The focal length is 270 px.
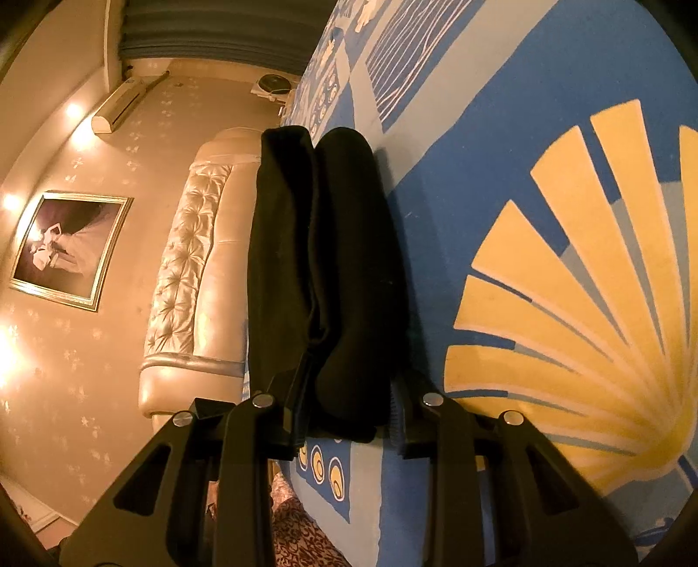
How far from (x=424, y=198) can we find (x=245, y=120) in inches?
102.10

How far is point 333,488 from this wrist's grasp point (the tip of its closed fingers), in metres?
0.127

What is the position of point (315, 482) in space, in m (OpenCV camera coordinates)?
(-0.032, 0.185, 0.199)

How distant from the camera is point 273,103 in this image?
2.193 metres

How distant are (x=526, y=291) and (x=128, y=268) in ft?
6.356

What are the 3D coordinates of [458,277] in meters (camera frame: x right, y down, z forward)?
(0.040, -0.002, 0.092)

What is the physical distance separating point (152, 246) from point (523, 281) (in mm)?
1916

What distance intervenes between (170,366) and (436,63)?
4.479 feet

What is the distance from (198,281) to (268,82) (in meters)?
2.142

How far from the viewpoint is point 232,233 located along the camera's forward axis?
134.1 cm

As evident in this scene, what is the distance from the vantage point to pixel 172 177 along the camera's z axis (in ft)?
5.302

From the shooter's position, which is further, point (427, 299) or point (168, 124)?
point (168, 124)

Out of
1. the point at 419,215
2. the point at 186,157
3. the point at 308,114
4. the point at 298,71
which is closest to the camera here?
the point at 419,215

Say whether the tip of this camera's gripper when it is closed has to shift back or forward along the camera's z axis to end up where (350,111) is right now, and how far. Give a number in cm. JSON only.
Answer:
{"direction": "forward", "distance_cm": 11.8}

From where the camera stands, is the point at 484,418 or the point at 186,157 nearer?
the point at 484,418

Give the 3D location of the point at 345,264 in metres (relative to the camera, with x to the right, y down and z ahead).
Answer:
(-0.002, -0.008, 0.118)

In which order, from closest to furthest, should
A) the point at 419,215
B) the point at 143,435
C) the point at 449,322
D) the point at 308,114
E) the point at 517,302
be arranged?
the point at 517,302
the point at 449,322
the point at 419,215
the point at 308,114
the point at 143,435

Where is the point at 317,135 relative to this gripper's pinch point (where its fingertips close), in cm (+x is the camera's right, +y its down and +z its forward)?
(-5.3, -27.8, 26.4)

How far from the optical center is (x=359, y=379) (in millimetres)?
97

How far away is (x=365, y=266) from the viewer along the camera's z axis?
115mm

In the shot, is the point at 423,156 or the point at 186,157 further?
the point at 186,157

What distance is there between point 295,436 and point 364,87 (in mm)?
282

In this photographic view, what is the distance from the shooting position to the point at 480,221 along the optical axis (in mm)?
83

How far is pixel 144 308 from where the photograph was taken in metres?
1.277

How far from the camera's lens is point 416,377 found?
0.315 ft

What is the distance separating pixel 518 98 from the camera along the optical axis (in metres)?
0.064

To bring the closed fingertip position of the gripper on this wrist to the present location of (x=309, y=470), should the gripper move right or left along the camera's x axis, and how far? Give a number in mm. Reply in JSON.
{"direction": "left", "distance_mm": 41}
